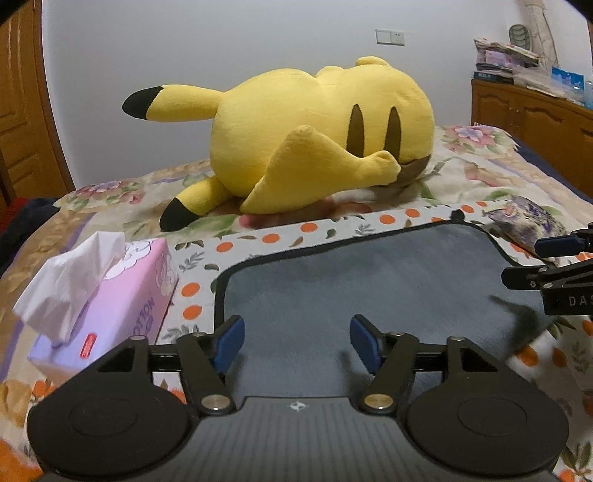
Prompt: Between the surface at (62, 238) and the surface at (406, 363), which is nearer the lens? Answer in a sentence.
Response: I'd say the surface at (406, 363).

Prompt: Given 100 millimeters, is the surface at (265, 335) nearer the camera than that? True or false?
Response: false

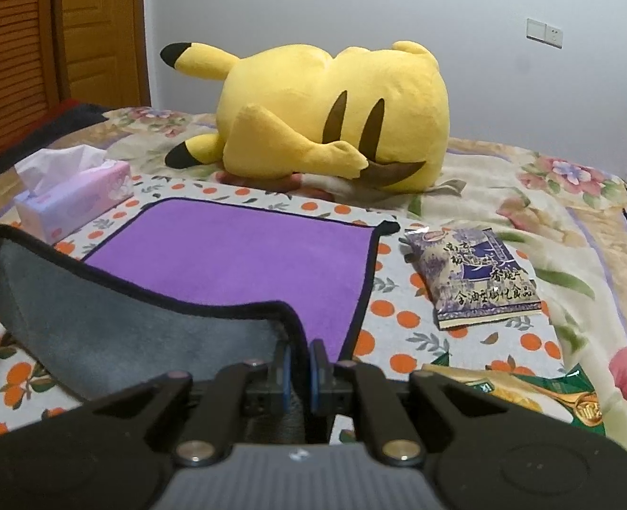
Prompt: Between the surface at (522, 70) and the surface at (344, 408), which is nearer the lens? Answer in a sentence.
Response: I'd say the surface at (344, 408).

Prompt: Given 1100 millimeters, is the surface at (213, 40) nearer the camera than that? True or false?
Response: false

